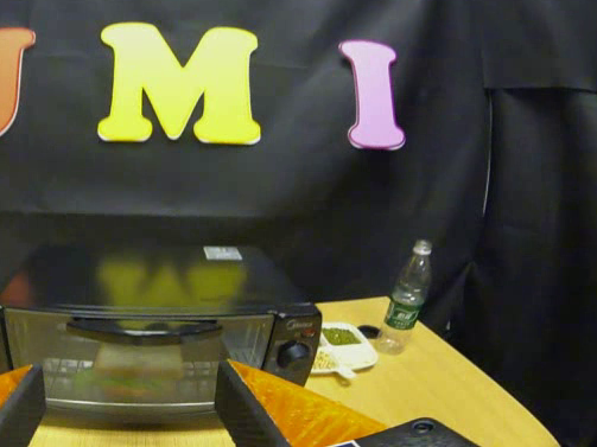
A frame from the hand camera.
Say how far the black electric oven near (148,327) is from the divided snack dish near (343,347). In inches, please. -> 14.7 inches
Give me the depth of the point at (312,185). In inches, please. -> 31.8 inches
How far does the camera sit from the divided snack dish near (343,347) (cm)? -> 57.8 centimeters
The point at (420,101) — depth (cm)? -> 89.9 centimeters
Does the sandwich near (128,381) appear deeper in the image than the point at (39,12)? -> no
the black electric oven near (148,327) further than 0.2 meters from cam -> yes
